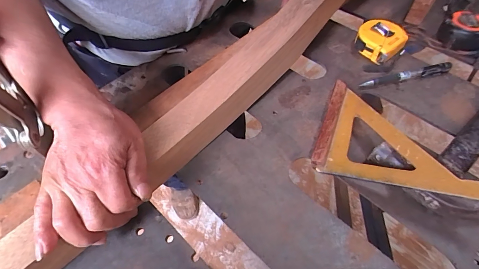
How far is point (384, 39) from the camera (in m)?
0.431
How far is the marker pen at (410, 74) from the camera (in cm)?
41.9
